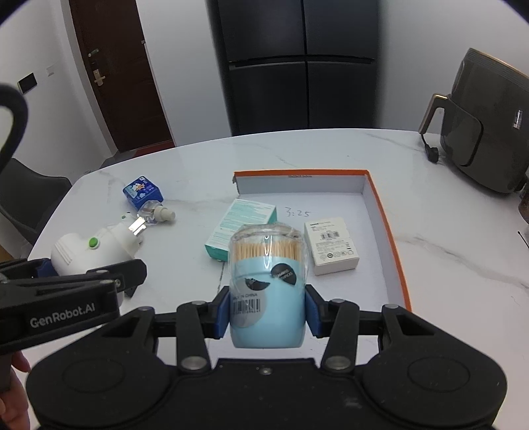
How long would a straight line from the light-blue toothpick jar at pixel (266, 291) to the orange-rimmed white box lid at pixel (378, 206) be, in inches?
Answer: I get 11.1in.
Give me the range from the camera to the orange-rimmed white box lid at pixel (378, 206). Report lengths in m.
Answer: Depth: 0.332m.
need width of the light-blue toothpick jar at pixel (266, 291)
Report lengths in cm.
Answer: Around 3.8cm, I'd say.
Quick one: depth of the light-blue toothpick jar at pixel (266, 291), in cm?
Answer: It's 11.2cm away.
